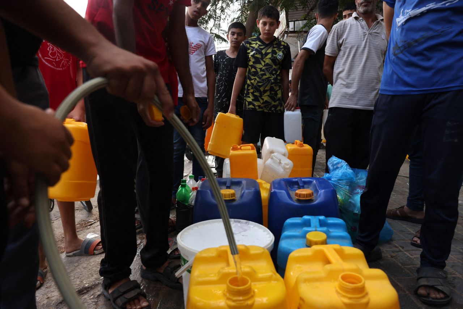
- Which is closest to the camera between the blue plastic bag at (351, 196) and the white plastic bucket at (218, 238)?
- Closer: the white plastic bucket
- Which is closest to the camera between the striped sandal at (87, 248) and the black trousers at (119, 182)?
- Closer: the black trousers
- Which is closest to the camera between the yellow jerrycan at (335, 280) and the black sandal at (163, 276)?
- Closer: the yellow jerrycan
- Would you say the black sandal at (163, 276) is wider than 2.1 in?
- Yes.
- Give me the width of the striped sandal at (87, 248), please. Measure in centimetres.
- 8.2 cm
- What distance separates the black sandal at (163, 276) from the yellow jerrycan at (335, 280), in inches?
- They're about 33.5 in apart.
